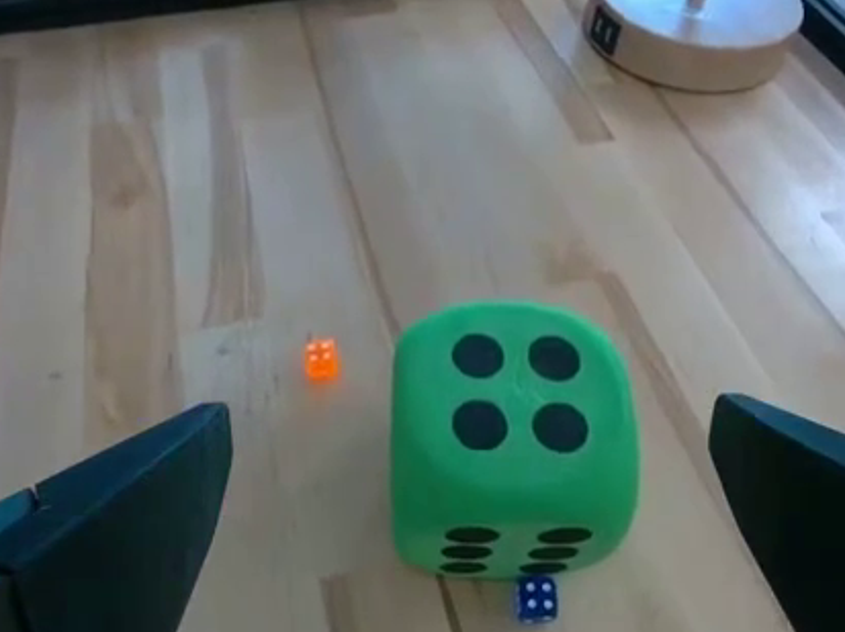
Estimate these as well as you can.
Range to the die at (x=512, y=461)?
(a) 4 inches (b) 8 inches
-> (b) 8 inches
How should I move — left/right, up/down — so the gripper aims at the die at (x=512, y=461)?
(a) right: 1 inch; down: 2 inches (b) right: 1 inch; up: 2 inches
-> (a) right: 1 inch; down: 2 inches
